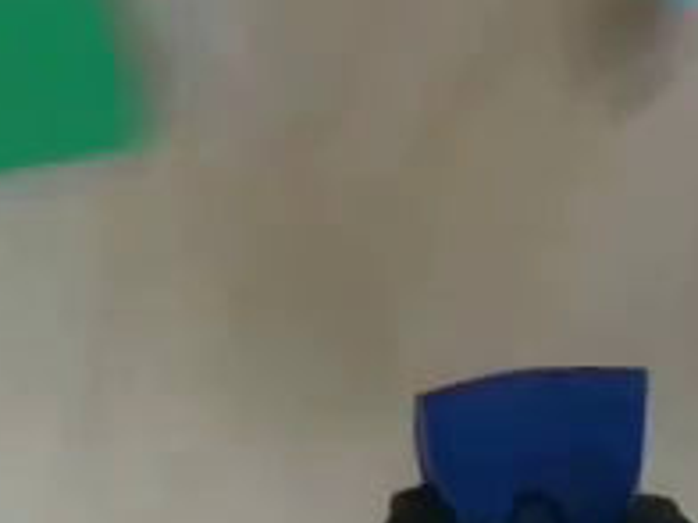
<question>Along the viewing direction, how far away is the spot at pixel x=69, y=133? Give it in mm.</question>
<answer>115</answer>
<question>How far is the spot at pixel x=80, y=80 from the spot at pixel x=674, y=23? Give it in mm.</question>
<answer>58</answer>
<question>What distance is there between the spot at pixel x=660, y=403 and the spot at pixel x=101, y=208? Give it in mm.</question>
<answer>63</answer>
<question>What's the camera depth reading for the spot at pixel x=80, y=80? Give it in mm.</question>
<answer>114</answer>
